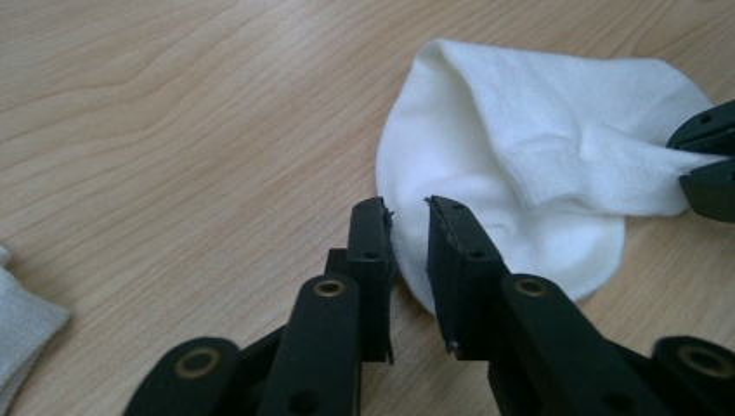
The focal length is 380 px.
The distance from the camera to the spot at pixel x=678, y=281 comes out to 112 millimeters.
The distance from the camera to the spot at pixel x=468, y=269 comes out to 70 millimeters.
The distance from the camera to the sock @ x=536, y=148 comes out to 106 millimeters.
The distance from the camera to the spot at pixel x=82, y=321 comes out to 102 millimeters.
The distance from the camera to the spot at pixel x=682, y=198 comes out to 111 millimeters.
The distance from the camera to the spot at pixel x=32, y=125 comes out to 129 millimeters.
